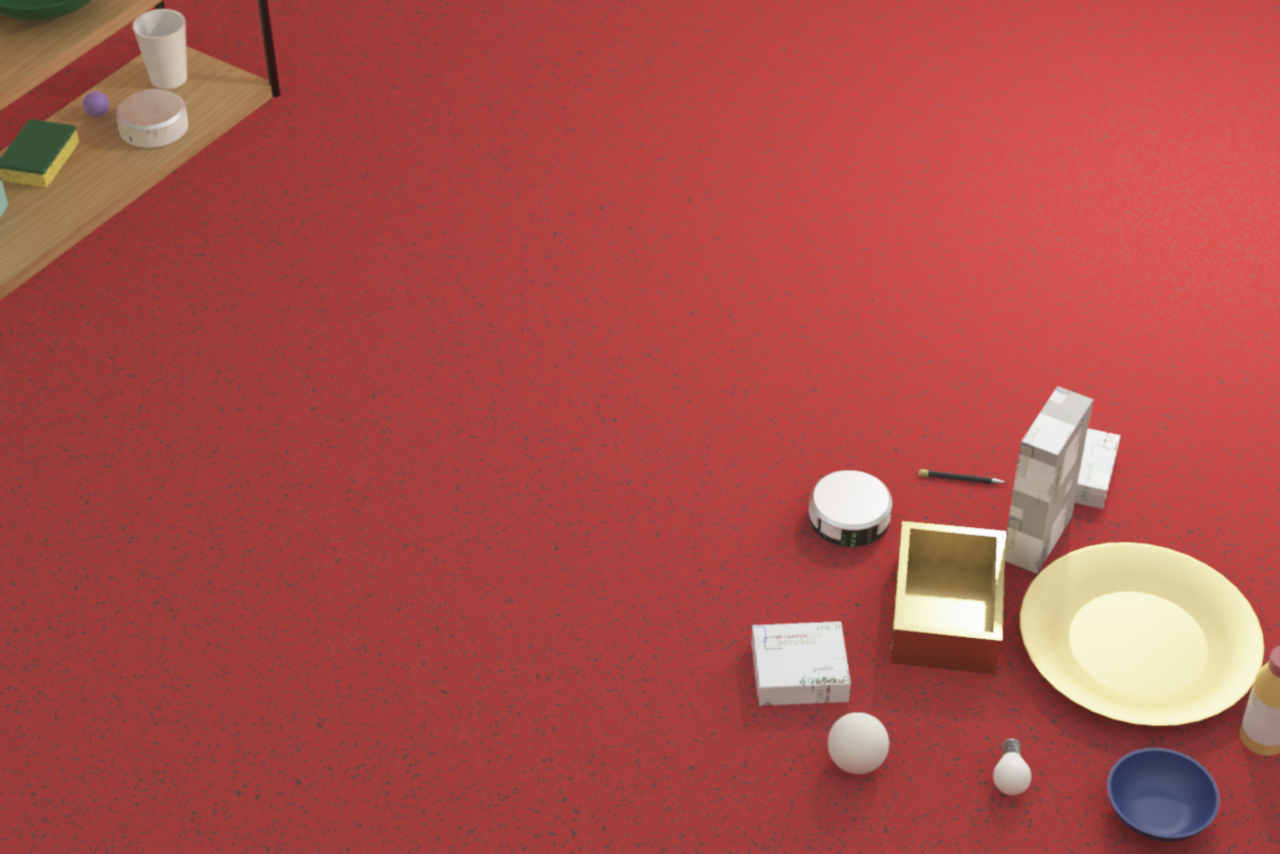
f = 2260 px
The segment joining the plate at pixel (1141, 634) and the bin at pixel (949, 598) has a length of 0.2 metres.
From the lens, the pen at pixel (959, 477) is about 2.4 metres away.
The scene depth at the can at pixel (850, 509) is 2.3 metres.
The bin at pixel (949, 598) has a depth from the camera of 2.3 metres.
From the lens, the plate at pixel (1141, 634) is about 2.2 metres away.
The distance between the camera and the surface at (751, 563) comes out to 2.3 metres.
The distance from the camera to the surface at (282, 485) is 2.4 metres.
